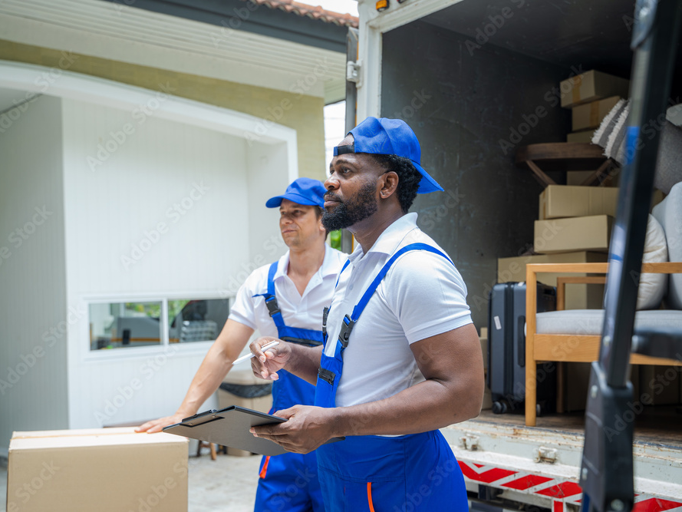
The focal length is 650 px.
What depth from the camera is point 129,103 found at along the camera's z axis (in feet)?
21.9

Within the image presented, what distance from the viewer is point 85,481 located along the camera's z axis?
2.23 m

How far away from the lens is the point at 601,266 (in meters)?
3.23

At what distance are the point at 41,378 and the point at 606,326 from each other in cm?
720

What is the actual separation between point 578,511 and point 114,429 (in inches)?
72.2

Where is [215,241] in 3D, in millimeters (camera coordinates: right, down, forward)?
(-1538, -178, 7962)

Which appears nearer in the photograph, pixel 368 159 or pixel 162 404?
pixel 368 159

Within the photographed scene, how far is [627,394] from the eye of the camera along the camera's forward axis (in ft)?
2.47

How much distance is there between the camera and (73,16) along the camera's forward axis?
6067 mm

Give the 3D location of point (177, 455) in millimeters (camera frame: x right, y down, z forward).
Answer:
(-589, 719, 2346)

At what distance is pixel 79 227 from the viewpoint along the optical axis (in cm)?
672

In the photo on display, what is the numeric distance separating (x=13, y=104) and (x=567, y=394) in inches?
257

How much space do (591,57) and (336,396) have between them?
443cm

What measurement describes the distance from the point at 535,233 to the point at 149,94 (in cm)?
432

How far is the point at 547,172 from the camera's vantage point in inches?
210

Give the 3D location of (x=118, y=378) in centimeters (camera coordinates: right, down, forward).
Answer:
(-238, 130, 696)

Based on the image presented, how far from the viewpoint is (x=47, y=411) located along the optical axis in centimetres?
684

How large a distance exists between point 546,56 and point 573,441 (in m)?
3.35

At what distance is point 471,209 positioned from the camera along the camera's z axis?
4.43 m

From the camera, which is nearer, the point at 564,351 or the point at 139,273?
the point at 564,351

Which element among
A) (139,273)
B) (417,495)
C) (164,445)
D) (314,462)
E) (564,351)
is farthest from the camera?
(139,273)

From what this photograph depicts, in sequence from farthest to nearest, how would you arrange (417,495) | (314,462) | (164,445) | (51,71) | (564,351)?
(51,71) → (564,351) → (314,462) → (164,445) → (417,495)

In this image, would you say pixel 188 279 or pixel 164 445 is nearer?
pixel 164 445
